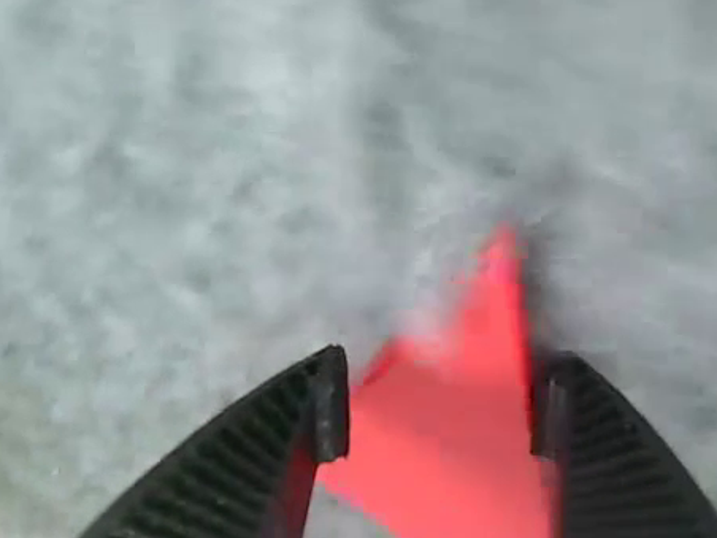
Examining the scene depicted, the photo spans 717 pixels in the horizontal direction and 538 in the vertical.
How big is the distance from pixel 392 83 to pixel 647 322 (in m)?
0.056

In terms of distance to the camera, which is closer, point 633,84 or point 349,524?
point 633,84

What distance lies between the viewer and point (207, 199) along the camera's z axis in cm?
12.4

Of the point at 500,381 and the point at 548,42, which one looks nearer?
the point at 548,42

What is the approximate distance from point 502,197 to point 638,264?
0.023 meters

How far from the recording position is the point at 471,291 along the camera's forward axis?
0.392 ft

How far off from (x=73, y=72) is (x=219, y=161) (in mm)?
27

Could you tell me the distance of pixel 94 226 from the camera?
135mm

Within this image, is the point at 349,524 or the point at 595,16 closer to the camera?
the point at 595,16

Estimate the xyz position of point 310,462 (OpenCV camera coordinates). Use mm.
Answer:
(-7, 29, 111)

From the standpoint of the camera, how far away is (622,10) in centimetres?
9.0

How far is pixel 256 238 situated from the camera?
0.126 meters

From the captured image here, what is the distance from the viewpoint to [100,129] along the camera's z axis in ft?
0.400

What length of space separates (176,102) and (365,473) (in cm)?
8.2

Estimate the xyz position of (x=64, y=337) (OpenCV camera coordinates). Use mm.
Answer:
(-62, 14, 155)

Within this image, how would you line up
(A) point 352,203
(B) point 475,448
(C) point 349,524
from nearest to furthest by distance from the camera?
1. (A) point 352,203
2. (B) point 475,448
3. (C) point 349,524

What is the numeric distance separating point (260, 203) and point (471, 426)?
5.7 centimetres

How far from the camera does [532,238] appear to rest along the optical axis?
0.112 m

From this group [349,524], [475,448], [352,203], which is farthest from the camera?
[349,524]

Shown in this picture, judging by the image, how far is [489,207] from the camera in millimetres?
110

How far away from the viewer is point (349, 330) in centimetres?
13.1

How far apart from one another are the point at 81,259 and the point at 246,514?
2.84 inches

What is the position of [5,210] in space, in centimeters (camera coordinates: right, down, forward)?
(-6.7, -1.1, 13.9)
